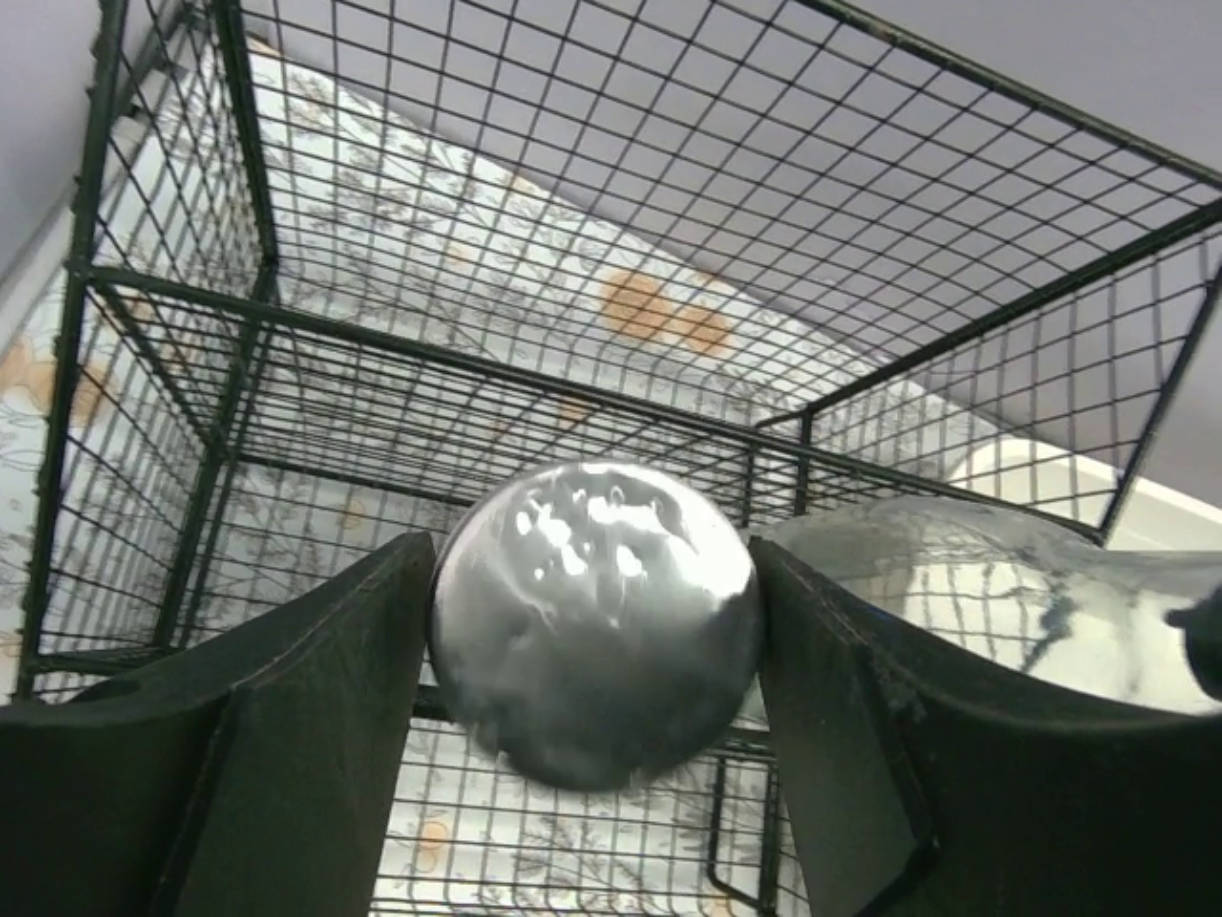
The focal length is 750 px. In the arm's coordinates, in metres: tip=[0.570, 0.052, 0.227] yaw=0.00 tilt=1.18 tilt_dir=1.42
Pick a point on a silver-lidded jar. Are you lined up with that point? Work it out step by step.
Silver-lidded jar: at (596, 625)
Spot straight below the gripper: (589, 556)
Gap right in the image ~ -0.007 m
Gap up in the image ~ -0.016 m
Image right, in the arm's axes = (cos(yaw), sin(yaw)) = (cos(0.00), sin(0.00)) = (1.000, 0.000)
Image up, in the arm's axes = (-sin(yaw), cos(yaw)) = (0.000, 1.000)
Move = gap right * image right + gap up * image up = -0.007 * (1.000, 0.000) + (-0.016) * (0.000, 1.000) = (-0.007, -0.016) m
Goal = tip + move = (0.570, 0.052) + (-0.007, -0.016) = (0.563, 0.036) m
Distance to move = sqrt((-0.007)**2 + (-0.016)**2) = 0.017 m
Lined up (within 0.02 m)? 0.017 < 0.02, so yes
